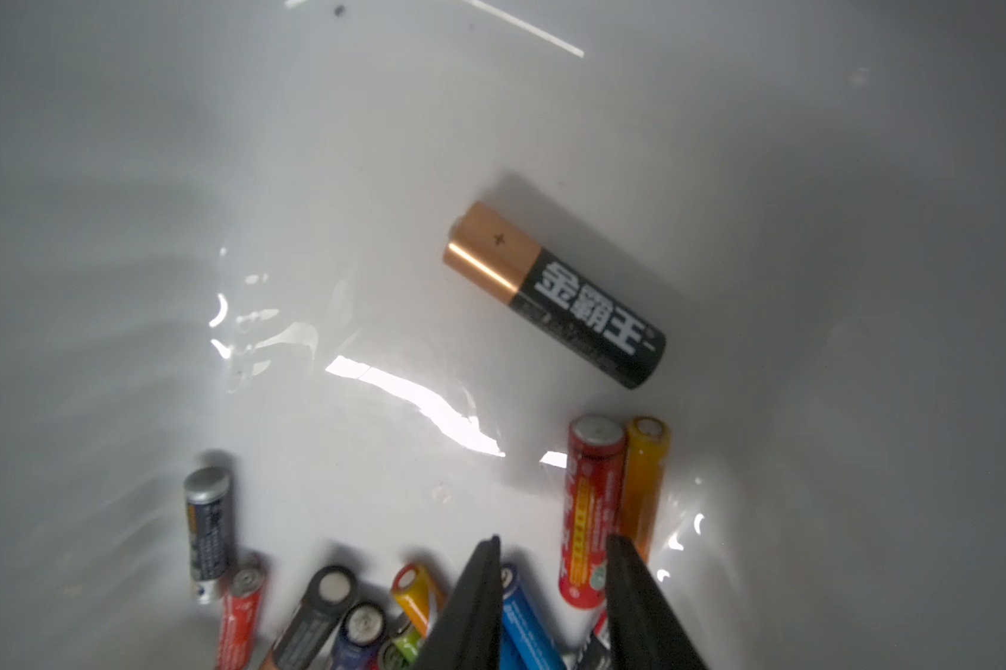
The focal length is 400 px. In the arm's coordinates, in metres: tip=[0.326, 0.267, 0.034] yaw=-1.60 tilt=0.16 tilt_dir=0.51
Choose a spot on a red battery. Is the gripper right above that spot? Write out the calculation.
Red battery: pixel (595, 451)
Where the gripper would land: (549, 491)
Offset right in the image ≈ 0.011 m
Offset up in the image ≈ 0.021 m
Image right, in the arm's axes = (cos(yaw), sin(yaw)) = (cos(-1.60), sin(-1.60)) = (-0.029, -1.000)
Image up, in the arm's axes = (-sin(yaw), cos(yaw)) = (1.000, -0.029)
Move = offset right × image right + offset up × image up = 0.011 × (-0.029, -1.000) + 0.021 × (1.000, -0.029) = (0.021, -0.012) m
Goal = tip + move = (0.326, 0.267) + (0.021, -0.012) = (0.347, 0.255) m
Length of the move = √(0.021² + (-0.012)²) = 0.024 m
Lined up (within 0.02 m)? 0.024 ≥ 0.02, so no
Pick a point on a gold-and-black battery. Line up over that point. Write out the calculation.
Gold-and-black battery: pixel (516, 270)
Where the gripper would land: (549, 491)
Offset right in the image ≈ -0.007 m
Offset up in the image ≈ 0.062 m
Image right, in the arm's axes = (cos(yaw), sin(yaw)) = (cos(-1.60), sin(-1.60)) = (-0.029, -1.000)
Image up, in the arm's axes = (-sin(yaw), cos(yaw)) = (1.000, -0.029)
Move = offset right × image right + offset up × image up = -0.007 × (-0.029, -1.000) + 0.062 × (1.000, -0.029) = (0.062, 0.005) m
Goal = tip + move = (0.326, 0.267) + (0.062, 0.005) = (0.388, 0.272) m
Length of the move = √(0.062² + 0.005²) = 0.062 m
Lined up before moving (within 0.02 m)? 0.062 ≥ 0.02, so no
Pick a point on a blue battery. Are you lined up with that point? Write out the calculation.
Blue battery: pixel (528, 634)
Where the gripper would land: (549, 491)
Offset right in the image ≈ -0.006 m
Offset up in the image ≈ -0.044 m
Image right, in the arm's axes = (cos(yaw), sin(yaw)) = (cos(-1.60), sin(-1.60)) = (-0.029, -1.000)
Image up, in the arm's axes = (-sin(yaw), cos(yaw)) = (1.000, -0.029)
Move = offset right × image right + offset up × image up = -0.006 × (-0.029, -1.000) + (-0.044) × (1.000, -0.029) = (-0.044, 0.007) m
Goal = tip + move = (0.326, 0.267) + (-0.044, 0.007) = (0.282, 0.274) m
Length of the move = √((-0.044)² + 0.007²) = 0.045 m
Lined up (within 0.02 m)? 0.045 ≥ 0.02, so no
